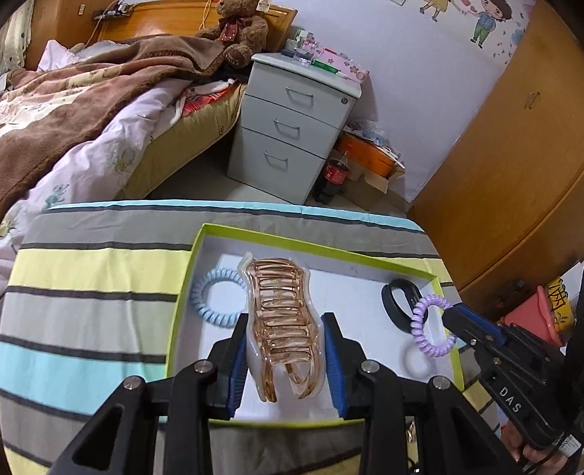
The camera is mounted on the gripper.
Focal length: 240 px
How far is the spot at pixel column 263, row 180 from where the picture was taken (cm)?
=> approximately 105 centimetres
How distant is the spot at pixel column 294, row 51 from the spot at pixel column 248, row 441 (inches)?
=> approximately 45 inches
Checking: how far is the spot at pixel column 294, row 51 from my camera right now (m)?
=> approximately 0.80 metres
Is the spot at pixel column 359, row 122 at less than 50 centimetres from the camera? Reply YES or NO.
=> NO
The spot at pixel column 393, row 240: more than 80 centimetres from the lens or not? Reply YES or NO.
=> NO
